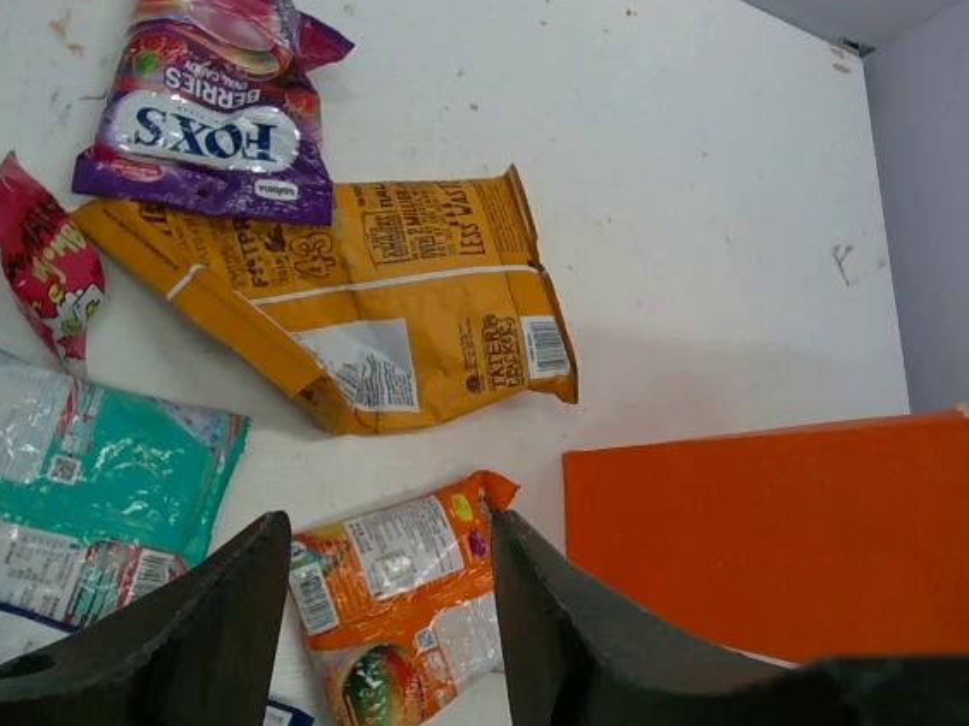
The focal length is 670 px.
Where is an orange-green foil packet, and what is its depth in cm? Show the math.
Location: (393, 616)
Edge pixels: (382, 507), (448, 701)
Apparent span = sqrt((448 - 382)**2 + (701 - 507)**2) = 205 px
Real span ~ 11.5 cm
Depth = focal length * real span / apparent span = 670 * 11.5 / 205 = 37.6 cm
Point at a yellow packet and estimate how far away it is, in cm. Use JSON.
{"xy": [384, 298], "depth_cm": 40.6}
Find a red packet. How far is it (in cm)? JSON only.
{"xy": [40, 255], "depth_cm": 31.5}
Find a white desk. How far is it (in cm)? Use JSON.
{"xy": [694, 195], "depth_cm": 59.2}
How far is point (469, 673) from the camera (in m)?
0.39
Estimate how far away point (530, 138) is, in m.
0.51
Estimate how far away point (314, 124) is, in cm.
38.3
